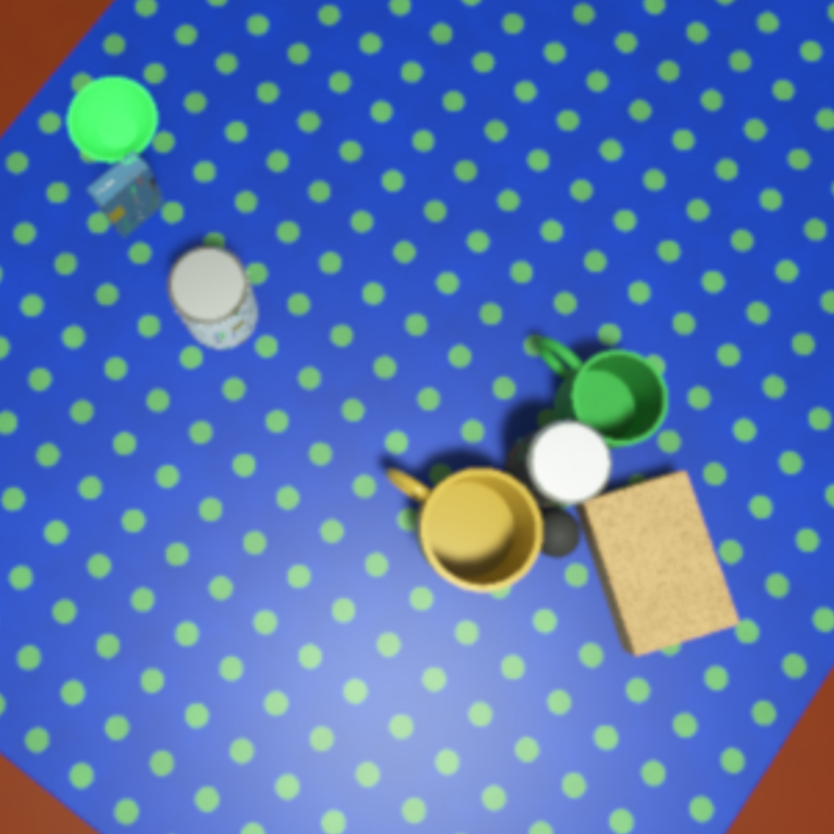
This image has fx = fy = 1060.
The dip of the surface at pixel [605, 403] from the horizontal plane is 0°.
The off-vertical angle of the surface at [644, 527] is 90°.
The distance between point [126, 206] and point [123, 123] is 11.8cm.
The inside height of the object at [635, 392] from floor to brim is 7.9cm.
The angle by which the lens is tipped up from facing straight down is 8°.
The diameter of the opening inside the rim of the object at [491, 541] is 8.8cm.
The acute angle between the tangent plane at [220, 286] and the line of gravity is 90°.
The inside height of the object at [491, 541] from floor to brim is 8.7cm.
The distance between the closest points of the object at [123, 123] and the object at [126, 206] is 2.5cm.
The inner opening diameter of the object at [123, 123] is 7.5cm.
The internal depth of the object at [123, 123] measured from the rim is 2.7cm.
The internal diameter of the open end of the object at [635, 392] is 7.2cm.
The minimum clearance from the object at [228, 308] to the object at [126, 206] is 8.2cm.
